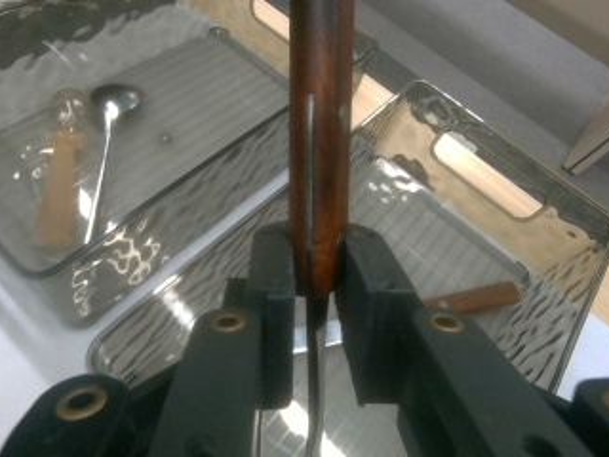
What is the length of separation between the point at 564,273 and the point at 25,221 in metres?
0.335

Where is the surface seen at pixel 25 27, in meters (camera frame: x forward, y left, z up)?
(0.235, 0.166, 0.120)

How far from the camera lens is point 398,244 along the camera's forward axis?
30.2cm

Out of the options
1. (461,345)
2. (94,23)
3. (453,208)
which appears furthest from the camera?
(453,208)

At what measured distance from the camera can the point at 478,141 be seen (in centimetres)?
28.4

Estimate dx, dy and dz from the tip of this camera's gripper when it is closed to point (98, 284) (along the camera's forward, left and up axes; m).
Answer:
(0.080, 0.101, -0.020)

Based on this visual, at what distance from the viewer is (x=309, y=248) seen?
3.76 inches

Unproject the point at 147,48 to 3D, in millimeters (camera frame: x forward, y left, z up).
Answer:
(322, 126, 144)

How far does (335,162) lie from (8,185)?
24.8cm

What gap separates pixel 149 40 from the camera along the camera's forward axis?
1.047 feet

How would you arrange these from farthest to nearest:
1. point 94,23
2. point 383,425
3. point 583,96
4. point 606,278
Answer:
1. point 583,96
2. point 606,278
3. point 94,23
4. point 383,425

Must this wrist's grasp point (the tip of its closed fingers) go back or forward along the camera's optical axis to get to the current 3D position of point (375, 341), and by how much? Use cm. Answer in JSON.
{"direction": "back", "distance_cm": 3.6}

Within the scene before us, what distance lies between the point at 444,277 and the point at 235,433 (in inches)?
10.74

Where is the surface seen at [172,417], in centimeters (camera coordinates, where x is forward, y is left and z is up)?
(4.9, 1.6, -2.3)

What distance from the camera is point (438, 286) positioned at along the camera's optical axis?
293 millimetres

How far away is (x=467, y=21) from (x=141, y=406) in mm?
2183

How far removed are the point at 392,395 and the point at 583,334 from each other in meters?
0.292

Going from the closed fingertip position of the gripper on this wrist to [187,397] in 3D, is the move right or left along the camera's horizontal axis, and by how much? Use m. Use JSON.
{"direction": "left", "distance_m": 0.016}

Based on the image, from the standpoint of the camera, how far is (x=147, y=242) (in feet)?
0.676

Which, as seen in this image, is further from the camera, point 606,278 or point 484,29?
point 484,29

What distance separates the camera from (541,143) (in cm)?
157.8

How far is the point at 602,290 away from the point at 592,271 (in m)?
0.145

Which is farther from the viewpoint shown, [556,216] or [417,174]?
[417,174]

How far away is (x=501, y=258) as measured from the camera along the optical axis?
0.319 m

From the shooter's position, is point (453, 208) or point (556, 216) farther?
point (453, 208)

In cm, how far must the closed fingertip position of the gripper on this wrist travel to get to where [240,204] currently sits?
17.5

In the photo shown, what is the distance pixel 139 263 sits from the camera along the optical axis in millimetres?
217
